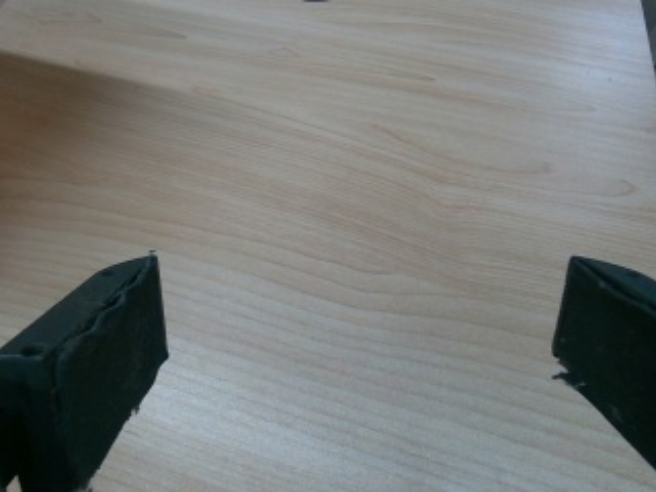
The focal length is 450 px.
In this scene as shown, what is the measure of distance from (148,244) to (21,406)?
5.98 inches

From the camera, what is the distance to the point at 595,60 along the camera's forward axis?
301mm

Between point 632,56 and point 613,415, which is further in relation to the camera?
point 632,56

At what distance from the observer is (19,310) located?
180 mm

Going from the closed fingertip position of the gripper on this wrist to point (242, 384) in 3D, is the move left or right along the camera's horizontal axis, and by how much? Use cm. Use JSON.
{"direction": "left", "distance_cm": 3.8}

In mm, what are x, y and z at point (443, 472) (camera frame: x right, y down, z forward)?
(39, 77, 151)

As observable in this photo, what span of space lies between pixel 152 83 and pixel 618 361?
28.0cm

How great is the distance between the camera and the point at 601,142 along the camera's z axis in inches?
9.94

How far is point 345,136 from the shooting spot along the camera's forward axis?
9.78 inches

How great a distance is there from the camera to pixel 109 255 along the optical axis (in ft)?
0.647

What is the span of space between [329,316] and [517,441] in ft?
0.268

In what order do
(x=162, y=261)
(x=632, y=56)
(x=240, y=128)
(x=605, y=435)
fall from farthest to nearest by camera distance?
1. (x=632, y=56)
2. (x=240, y=128)
3. (x=162, y=261)
4. (x=605, y=435)

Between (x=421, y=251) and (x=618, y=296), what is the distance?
0.128 metres

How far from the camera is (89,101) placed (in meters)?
0.261

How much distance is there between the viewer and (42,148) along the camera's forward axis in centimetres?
23.7

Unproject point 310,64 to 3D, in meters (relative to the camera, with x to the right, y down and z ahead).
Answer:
(-0.011, -0.118, 0.289)

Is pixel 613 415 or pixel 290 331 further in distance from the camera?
pixel 290 331

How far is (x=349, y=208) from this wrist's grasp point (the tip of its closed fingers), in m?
0.108

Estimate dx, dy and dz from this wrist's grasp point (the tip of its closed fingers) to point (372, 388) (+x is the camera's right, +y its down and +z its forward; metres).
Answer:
(0.010, 0.047, 0.054)

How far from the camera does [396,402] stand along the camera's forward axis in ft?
0.537

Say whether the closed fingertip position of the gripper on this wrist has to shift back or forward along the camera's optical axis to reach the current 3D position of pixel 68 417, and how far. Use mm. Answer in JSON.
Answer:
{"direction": "back", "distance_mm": 53}

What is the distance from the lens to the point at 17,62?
0.283 m

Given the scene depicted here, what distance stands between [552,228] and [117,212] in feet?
0.685

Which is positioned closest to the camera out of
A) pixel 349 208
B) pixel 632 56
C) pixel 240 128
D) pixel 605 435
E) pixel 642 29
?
pixel 605 435

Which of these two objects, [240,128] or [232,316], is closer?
[232,316]

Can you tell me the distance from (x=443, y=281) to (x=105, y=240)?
0.504 feet

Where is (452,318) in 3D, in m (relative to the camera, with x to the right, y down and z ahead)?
(0.051, 0.030, 0.185)
